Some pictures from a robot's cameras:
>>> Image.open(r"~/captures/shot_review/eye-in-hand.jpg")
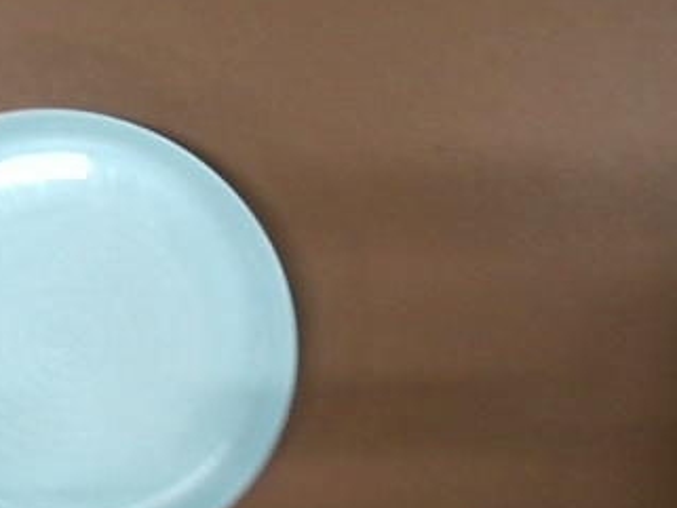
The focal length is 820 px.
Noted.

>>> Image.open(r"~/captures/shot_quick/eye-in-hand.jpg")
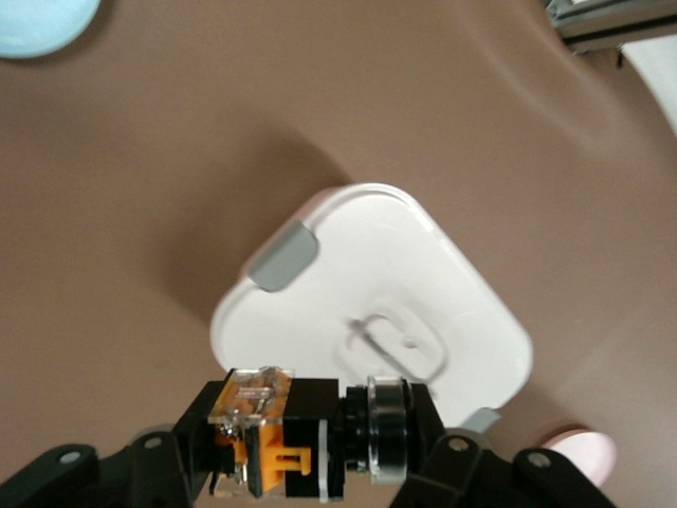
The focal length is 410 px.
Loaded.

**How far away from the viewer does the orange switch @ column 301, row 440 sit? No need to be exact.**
It's 0.12 m away.

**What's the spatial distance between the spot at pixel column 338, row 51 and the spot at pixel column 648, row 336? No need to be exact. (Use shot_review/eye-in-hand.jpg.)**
approx 0.18 m

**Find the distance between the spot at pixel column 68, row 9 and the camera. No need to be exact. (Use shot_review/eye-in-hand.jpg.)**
0.32 m.

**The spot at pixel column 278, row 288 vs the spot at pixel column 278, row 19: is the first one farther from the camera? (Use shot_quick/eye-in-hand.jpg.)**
no

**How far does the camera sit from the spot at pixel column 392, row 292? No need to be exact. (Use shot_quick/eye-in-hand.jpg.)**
The spot at pixel column 392, row 292 sits about 0.39 m away.

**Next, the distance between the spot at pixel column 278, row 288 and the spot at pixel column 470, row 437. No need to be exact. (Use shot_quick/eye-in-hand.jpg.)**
Best guess: 0.26 m.

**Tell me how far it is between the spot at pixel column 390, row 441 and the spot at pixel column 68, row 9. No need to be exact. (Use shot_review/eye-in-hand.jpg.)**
Estimated: 0.22 m.

